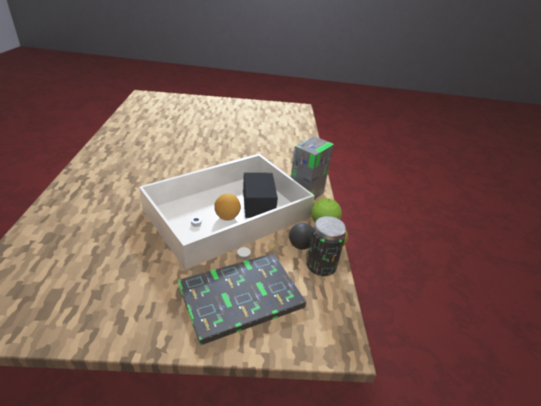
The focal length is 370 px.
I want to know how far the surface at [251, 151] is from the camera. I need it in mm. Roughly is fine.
1311
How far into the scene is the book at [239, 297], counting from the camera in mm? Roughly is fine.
758
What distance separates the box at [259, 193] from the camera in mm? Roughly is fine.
974
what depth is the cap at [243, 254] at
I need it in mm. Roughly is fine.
870
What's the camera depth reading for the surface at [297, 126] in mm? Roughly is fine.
1524
